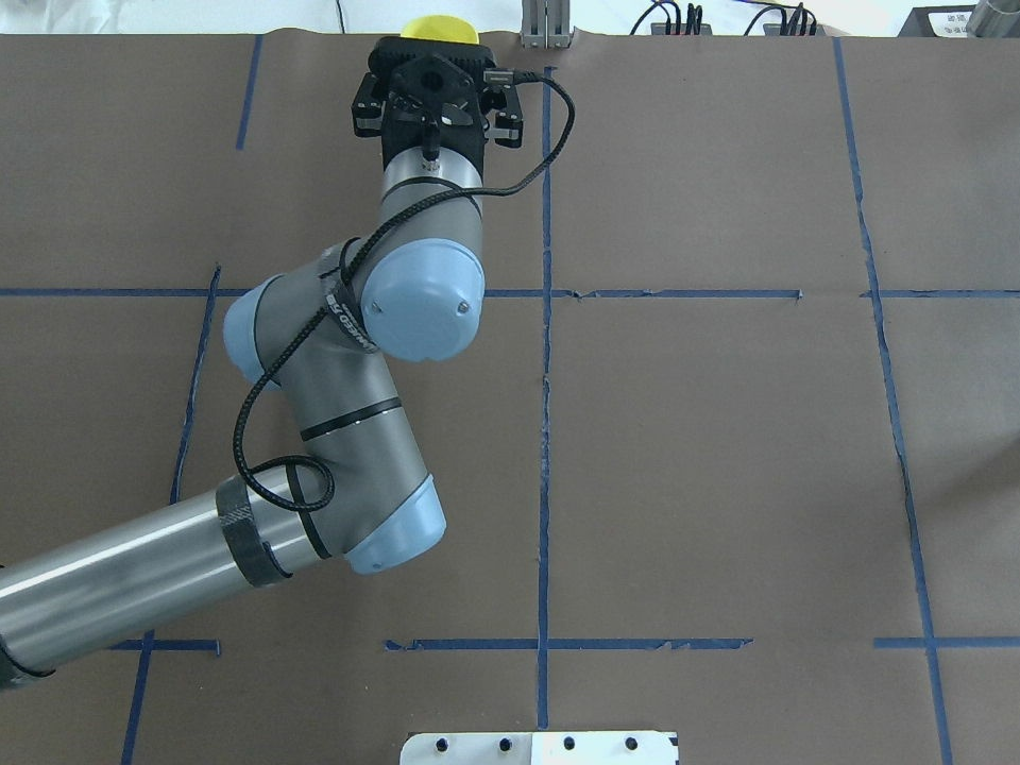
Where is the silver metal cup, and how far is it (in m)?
(984, 21), 1.079 m
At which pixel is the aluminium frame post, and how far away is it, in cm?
(546, 24), 99.3 cm
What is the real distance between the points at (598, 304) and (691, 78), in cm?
37.0
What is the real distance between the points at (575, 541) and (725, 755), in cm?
25.1
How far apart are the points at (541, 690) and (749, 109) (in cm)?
76.6
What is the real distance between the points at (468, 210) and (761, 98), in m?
0.646
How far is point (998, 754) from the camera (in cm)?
72.5
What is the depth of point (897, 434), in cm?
83.6
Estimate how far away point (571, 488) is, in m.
0.815
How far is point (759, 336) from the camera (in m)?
0.882
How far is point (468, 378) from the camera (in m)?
0.854
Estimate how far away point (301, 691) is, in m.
0.736
